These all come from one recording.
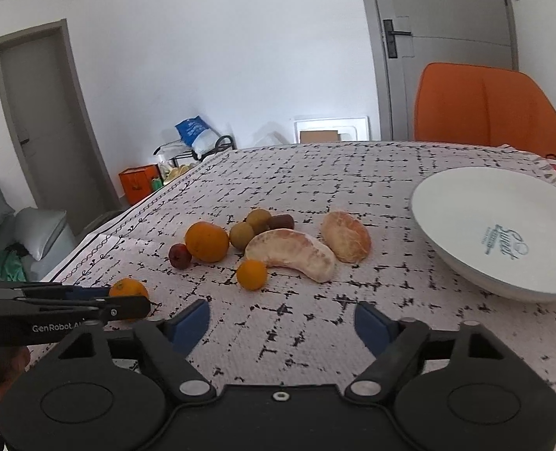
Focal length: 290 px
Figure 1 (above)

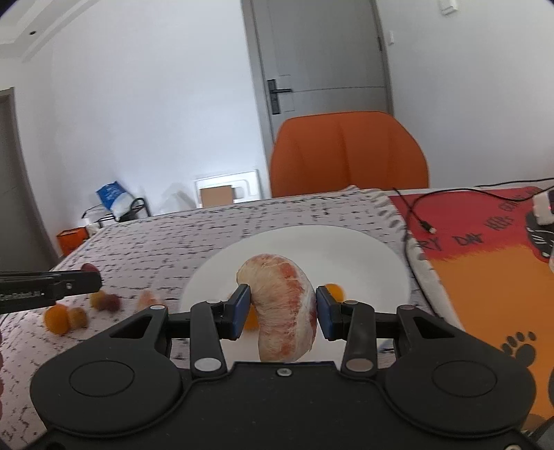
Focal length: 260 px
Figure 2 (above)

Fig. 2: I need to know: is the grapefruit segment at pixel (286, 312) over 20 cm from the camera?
No
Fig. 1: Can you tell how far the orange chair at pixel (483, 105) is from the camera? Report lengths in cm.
Around 59 cm
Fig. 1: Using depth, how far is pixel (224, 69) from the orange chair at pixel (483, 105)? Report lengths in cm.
Around 163 cm
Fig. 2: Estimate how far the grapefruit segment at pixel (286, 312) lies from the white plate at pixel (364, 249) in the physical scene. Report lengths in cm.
Around 16 cm
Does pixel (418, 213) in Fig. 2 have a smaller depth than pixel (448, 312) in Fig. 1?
No
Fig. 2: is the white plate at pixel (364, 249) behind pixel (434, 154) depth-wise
No
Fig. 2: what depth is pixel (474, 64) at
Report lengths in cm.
Around 57 cm
